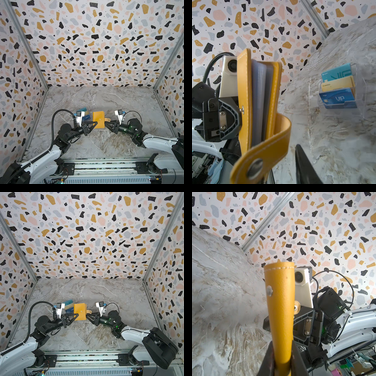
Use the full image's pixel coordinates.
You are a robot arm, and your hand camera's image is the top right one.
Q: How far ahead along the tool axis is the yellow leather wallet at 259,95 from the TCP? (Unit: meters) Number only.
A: 0.010
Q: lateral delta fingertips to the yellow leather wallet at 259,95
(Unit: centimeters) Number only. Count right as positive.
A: -1.5
